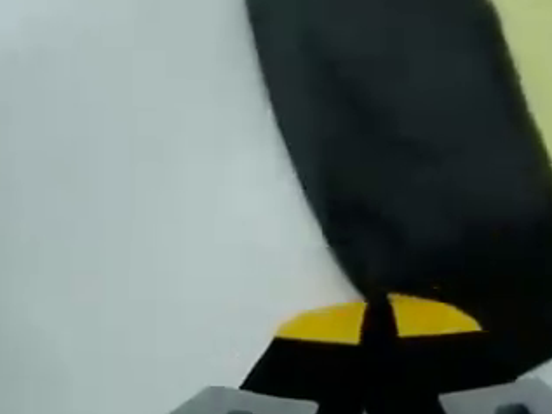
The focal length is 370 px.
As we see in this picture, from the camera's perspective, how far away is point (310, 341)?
92 millimetres

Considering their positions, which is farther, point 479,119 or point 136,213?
point 136,213

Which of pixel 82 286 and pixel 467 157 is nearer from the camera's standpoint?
pixel 467 157

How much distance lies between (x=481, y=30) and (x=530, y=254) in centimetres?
10.4

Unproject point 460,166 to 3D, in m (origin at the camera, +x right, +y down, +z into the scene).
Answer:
(0.070, -0.014, 0.128)

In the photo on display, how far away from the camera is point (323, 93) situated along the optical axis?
5.56 inches

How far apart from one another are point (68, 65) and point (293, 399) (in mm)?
190

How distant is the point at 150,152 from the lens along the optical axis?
15.3cm

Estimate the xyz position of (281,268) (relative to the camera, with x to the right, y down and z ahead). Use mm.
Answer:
(1, 23, 138)

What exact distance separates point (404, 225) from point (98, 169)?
0.435ft

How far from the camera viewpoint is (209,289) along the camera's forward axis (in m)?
0.141

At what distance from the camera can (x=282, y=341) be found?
3.65 inches

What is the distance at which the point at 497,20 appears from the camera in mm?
137

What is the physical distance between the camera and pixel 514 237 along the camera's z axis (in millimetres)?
120

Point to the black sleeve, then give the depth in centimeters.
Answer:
(394, 93), 13.7 centimeters

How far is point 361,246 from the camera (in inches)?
5.15

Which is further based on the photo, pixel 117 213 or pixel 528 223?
pixel 117 213

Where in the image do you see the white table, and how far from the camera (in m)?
(89, 119), 0.161 m
